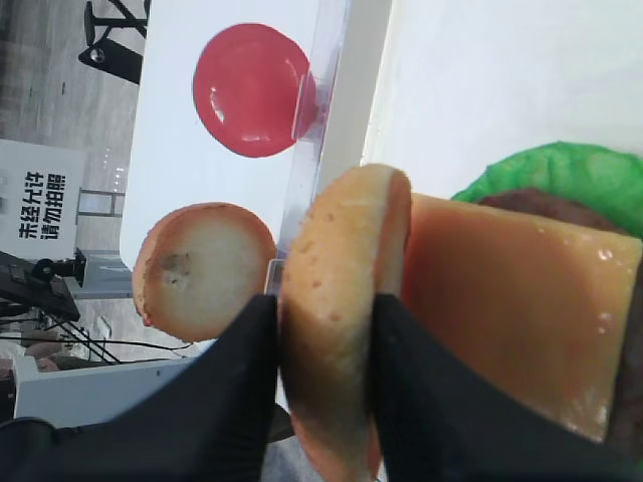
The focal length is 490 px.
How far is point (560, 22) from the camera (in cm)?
20.1
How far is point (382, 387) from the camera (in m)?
0.102
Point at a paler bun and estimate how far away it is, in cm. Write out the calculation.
Pixel: (206, 255)
Edge pixels: (173, 334), (231, 204)
Size in the image = √((231 − 173)² + (334 − 204)²) = 142 px
Real size ≈ 9.0 cm
Depth = focal length × real size ÷ size in the image = 490 × 9.0 ÷ 142 = 31.1 cm
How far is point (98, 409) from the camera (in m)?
0.838
